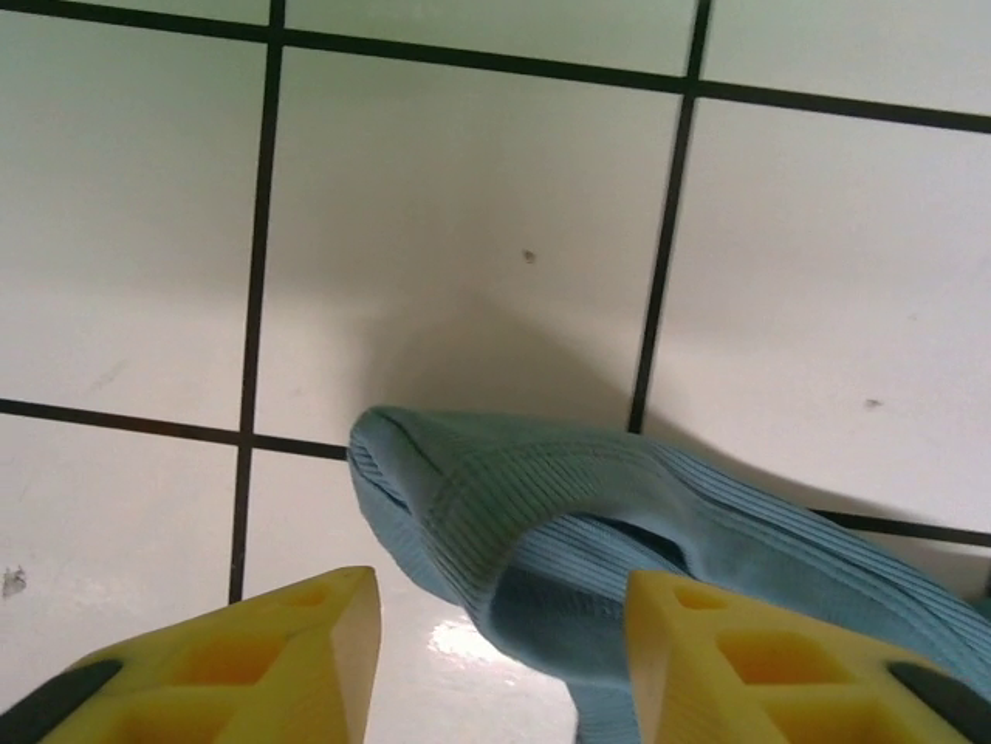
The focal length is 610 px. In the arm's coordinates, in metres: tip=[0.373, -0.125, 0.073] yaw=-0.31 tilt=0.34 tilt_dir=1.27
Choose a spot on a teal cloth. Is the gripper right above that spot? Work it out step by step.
Teal cloth: pixel (521, 520)
Where the gripper would land: (501, 582)
Offset right in the image ≈ 0.003 m
Offset up in the image ≈ 0.009 m
Image right, in the arm's axes = (cos(yaw), sin(yaw)) = (cos(-0.31), sin(-0.31)) = (0.952, -0.305)
Image up, in the arm's axes = (-sin(yaw), cos(yaw)) = (0.305, 0.952)
Move = offset right × image right + offset up × image up = 0.003 × (0.952, -0.305) + 0.009 × (0.305, 0.952) = (0.006, 0.008) m
New position = tip + move = (0.373, -0.125) + (0.006, 0.008) = (0.379, -0.117) m
Length of the move = √(0.006² + 0.008²) = 0.010 m
Lined up (within 0.02 m)? 0.010 < 0.02, so yes
